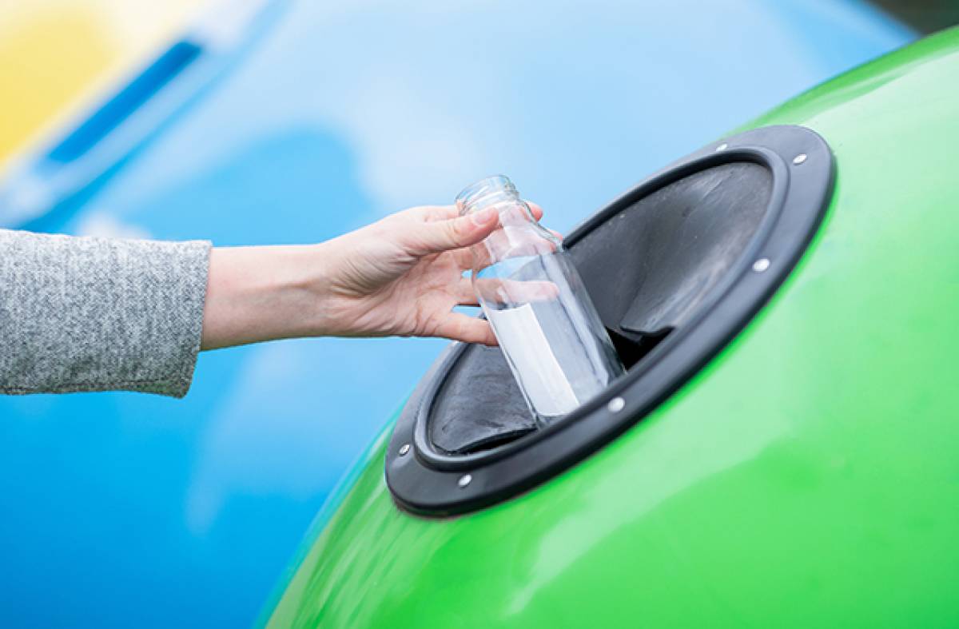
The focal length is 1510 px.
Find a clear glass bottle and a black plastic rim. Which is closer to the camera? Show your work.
Clear glass bottle: at (537, 306), depth ~ 98.0 cm
Black plastic rim: at (658, 368), depth ~ 86.1 cm
Comparison: 86.1 < 98.0
Answer: black plastic rim
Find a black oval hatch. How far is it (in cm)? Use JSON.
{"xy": [646, 311], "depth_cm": 97.1}
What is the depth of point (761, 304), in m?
0.85
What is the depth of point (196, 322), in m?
1.02
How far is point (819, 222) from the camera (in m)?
0.87
